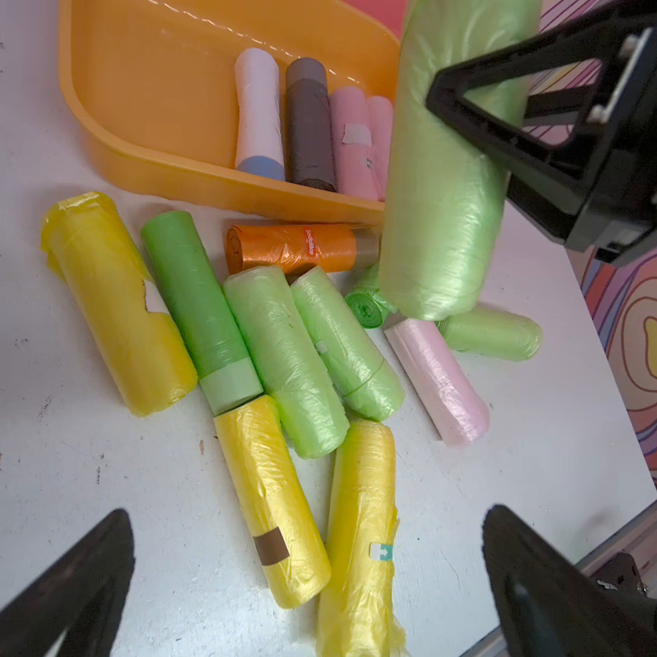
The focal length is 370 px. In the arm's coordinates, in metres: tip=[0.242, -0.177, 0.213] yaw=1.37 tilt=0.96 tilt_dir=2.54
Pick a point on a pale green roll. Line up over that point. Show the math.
Pale green roll: at (442, 189)
Going straight down, the gripper lands at: (169, 501)
Gap right in the image ≈ 0.069 m
Gap up in the image ≈ 0.127 m
Image right, in the arm's axes = (cos(yaw), sin(yaw)) = (cos(1.37), sin(1.37)) = (0.199, 0.980)
Image up, in the arm's axes = (-sin(yaw), cos(yaw)) = (-0.980, 0.199)
Move = gap right × image right + gap up × image up = 0.069 × (0.199, 0.980) + 0.127 × (-0.980, 0.199) = (-0.111, 0.093) m
New position = tip + move = (0.242, -0.177) + (-0.111, 0.093) = (0.131, -0.084) m
Length of the move = √((-0.111)² + 0.093²) = 0.145 m
Lined up before the move (within 0.02 m)? 0.145 ≥ 0.02, so no
